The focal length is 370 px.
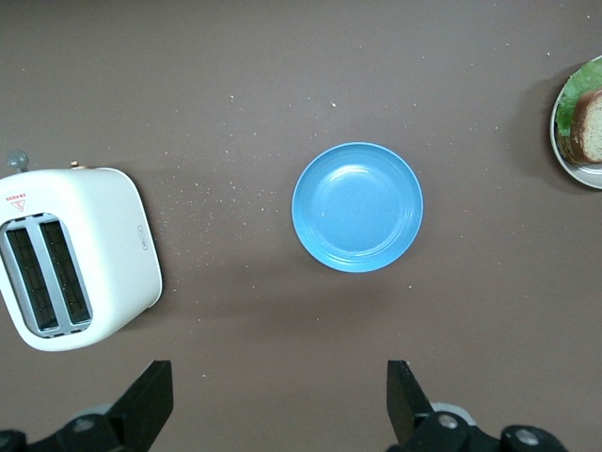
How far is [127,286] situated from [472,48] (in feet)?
1.96

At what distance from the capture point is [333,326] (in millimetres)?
604

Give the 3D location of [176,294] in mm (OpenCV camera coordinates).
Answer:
(-211, 106, 601)

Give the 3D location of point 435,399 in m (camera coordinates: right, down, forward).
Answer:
(0.224, 0.291, 0.621)

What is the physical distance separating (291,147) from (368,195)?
14.0 cm

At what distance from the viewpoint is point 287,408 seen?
0.63 meters

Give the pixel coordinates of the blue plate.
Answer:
(357, 208)

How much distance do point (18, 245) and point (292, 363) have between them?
425 millimetres

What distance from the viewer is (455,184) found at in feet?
1.86

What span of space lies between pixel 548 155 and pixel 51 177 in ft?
2.25

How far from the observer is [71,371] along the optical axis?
2.049 feet

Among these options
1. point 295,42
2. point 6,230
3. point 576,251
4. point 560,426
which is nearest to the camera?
point 6,230

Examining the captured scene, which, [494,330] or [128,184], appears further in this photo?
[494,330]

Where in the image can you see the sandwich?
(589,127)

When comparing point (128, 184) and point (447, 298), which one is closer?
point (128, 184)

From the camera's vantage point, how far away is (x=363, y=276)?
1.940ft

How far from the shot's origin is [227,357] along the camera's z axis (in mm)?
616

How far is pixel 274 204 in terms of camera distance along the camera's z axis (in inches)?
22.69

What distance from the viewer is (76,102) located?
1.827ft
